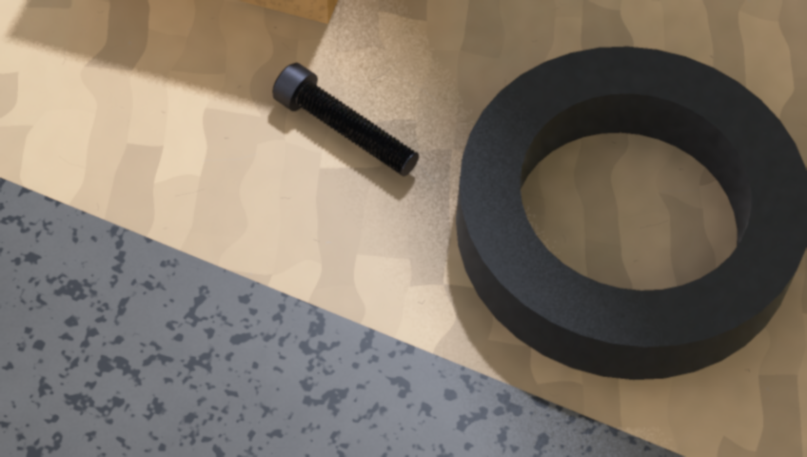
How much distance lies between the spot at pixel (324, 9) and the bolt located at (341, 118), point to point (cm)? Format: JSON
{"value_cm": 5.0}
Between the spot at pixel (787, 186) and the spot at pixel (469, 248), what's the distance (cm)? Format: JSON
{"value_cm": 10.7}
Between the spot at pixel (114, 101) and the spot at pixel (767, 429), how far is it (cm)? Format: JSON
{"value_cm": 25.1}
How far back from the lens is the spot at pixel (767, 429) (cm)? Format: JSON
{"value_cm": 52.2}
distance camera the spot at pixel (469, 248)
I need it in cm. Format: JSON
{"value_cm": 53.4}
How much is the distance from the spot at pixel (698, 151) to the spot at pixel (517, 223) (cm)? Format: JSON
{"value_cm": 8.0}
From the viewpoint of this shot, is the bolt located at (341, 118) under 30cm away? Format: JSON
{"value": false}
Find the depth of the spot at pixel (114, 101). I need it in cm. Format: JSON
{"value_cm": 58.1}
